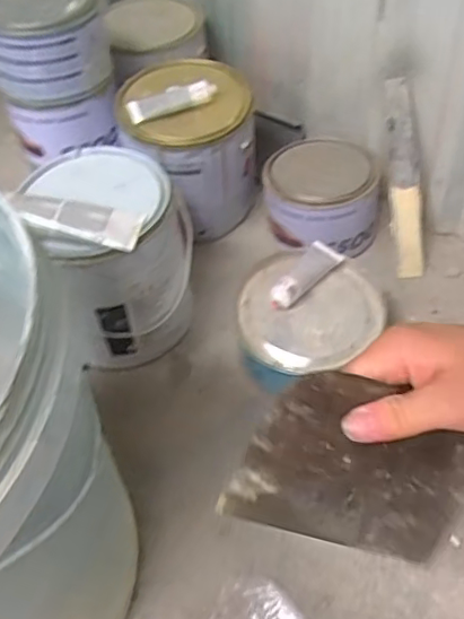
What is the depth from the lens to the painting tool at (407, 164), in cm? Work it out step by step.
Edges: (399, 77), (409, 278)
Real span across the line of sight ≈ 22.9 cm
Span in pixels = √((409 - 399)² + (278 - 77)²) = 201 px
Focal length ≈ 660 px
Depth = focal length · real span / span in pixels = 660 · 22.9 / 201 = 75.2 cm
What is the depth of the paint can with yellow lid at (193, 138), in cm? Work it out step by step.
Edges: (200, 58), (200, 241)
Real span across the line of sight ≈ 22.1 cm
Span in pixels = 241 - 58 = 183 px
Depth = focal length · real span / span in pixels = 660 · 22.1 / 183 = 79.7 cm
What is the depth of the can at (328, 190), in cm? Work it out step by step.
Edges: (346, 141), (347, 256)
Real span across the line of sight ≈ 13.8 cm
Span in pixels = √((347 - 346)² + (256 - 141)²) = 115 px
Depth = focal length · real span / span in pixels = 660 · 13.8 / 115 = 79.2 cm
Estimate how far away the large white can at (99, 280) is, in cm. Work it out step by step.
Edges: (80, 148), (163, 354)
Real span across the line of sight ≈ 23.6 cm
Span in pixels = √((163 - 80)² + (354 - 148)²) = 222 px
Depth = focal length · real span / span in pixels = 660 · 23.6 / 222 = 70.2 cm
